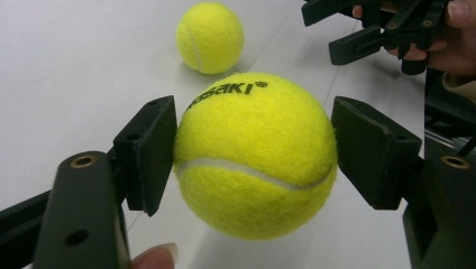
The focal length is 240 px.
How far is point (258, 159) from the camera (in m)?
0.077
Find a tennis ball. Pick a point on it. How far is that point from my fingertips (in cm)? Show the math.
Where the fingertips would meet: pixel (248, 123), depth ≈ 10.8 cm
Tennis ball: pixel (255, 152), depth ≈ 7.7 cm
Forward = object depth - fingertip depth = 7.7 - 10.8 = -3.1 cm
Right of the fingertips ≈ 0.1 cm
Down from the fingertips ≈ 1.0 cm
Total distance = √(forward² + right² + down²) = √((-3.1)² + 0.1² + 1.0²) = 3.3 cm
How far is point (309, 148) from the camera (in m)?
0.081
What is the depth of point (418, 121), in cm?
26.8
